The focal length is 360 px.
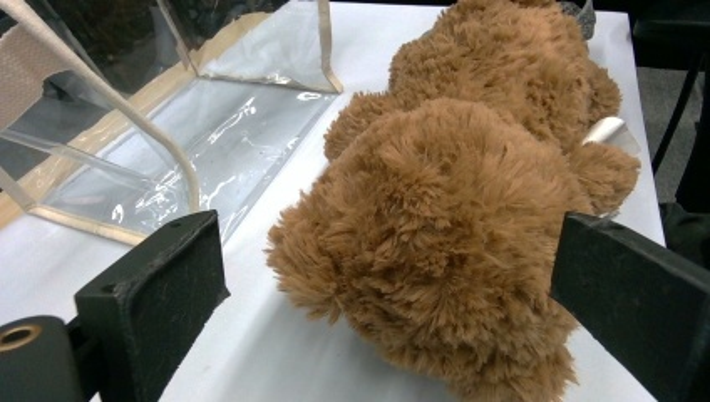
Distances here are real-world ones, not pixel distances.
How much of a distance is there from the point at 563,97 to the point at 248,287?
0.753 feet

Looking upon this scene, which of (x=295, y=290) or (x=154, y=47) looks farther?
(x=154, y=47)

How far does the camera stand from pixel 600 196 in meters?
0.204

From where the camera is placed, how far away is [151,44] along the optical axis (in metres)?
0.399

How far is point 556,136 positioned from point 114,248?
32.6 centimetres

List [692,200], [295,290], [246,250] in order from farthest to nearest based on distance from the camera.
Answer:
[692,200] → [246,250] → [295,290]

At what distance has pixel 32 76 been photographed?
177 millimetres

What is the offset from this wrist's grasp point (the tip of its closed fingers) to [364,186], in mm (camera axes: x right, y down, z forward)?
(-6, -13, 35)

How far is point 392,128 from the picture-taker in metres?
0.156

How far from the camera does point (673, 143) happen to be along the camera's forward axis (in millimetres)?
1201

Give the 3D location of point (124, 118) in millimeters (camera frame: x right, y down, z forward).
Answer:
(-266, -96, 416)

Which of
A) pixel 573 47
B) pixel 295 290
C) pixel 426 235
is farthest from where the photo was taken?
pixel 573 47

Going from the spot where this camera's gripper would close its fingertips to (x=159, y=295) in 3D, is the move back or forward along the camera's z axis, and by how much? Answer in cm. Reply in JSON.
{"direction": "back", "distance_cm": 4.9}

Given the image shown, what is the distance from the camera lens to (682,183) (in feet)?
1.583

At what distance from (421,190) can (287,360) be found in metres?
0.149

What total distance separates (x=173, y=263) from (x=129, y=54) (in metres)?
0.418

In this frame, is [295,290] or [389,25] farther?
[389,25]

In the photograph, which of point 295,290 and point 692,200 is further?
point 692,200

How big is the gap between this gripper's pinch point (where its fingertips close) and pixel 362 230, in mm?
29

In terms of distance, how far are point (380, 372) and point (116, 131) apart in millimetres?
388

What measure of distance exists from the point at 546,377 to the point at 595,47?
1.376ft

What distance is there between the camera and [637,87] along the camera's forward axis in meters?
0.362

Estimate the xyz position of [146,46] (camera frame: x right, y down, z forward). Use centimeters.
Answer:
(-23.0, -17.1, 39.7)

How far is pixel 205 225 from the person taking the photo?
82mm

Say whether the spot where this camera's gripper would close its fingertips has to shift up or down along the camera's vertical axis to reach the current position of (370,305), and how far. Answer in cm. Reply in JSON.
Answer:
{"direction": "down", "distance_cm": 3.3}

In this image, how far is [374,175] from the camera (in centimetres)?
14.6

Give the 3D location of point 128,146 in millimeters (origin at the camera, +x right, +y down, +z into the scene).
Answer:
(-242, -58, 385)
